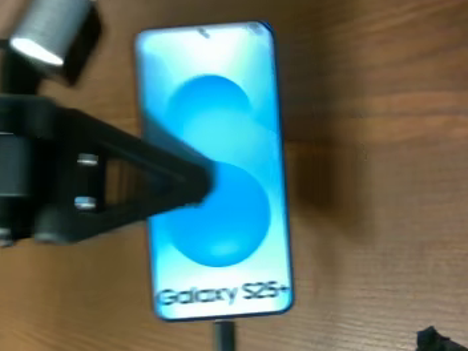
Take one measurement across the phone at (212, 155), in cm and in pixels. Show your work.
True size ≈ 16.0 cm
Opposite edges: (203, 25), (225, 317)
Apparent size = √((225 - 203)² + (317 - 25)²) = 293 px
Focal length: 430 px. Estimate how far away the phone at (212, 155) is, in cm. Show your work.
Distance from the camera = focal length · true size / apparent size = 430 · 16.0 / 293 = 23.5 cm
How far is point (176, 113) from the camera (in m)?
0.237
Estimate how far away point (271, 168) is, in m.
0.229
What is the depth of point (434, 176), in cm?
26.0
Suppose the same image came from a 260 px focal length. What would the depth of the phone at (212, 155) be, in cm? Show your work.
Distance from the camera = focal length · true size / apparent size = 260 · 16.0 / 293 = 14.2 cm
